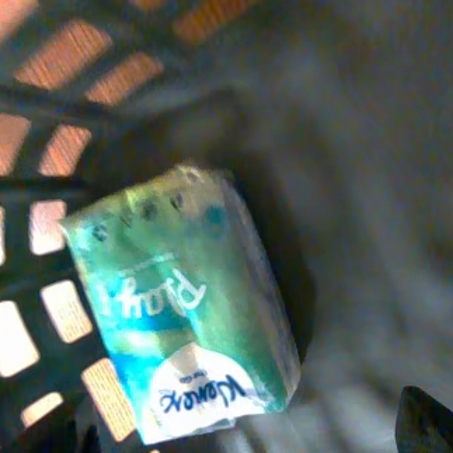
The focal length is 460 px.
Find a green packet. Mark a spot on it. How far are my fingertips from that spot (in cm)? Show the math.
Where the fingertips would meet: pixel (245, 414), depth ≈ 9.5 cm
Green packet: pixel (161, 239), depth ≈ 12.6 cm
Forward = object depth - fingertip depth = 12.6 - 9.5 = 3.1 cm
Right of the fingertips ≈ -2.3 cm
Down from the fingertips ≈ -3.8 cm
Total distance = √(forward² + right² + down²) = √(3.1² + (-2.3)² + (-3.8)²) = 5.4 cm
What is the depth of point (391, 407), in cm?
14.5
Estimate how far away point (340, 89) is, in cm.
13.0
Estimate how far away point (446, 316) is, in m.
0.13
